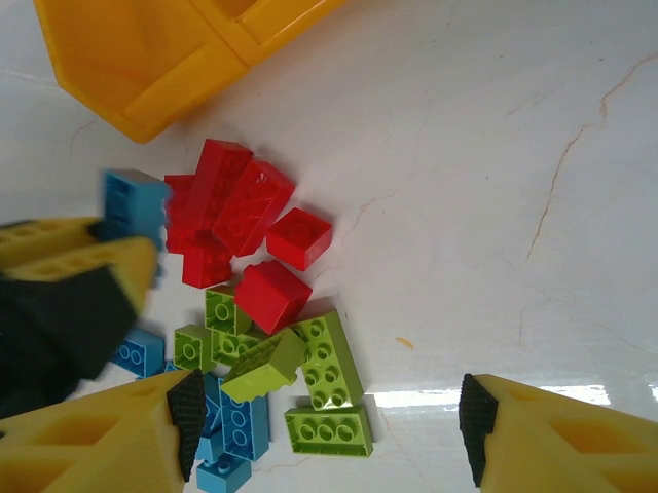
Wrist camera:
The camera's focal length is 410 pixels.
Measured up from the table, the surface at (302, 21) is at thirty-one millimetres.
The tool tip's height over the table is one hundred sixty-nine millimetres.
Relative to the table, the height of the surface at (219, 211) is twenty-two millimetres.
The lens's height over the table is two hundred forty-eight millimetres.
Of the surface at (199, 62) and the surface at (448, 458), the surface at (199, 62) is higher.
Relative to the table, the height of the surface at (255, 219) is twenty-one millimetres.
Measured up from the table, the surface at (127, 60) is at twenty-three millimetres.
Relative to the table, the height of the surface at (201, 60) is forty-four millimetres.
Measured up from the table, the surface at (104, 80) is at forty-nine millimetres.
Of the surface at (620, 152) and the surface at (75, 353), the surface at (75, 353) is higher.
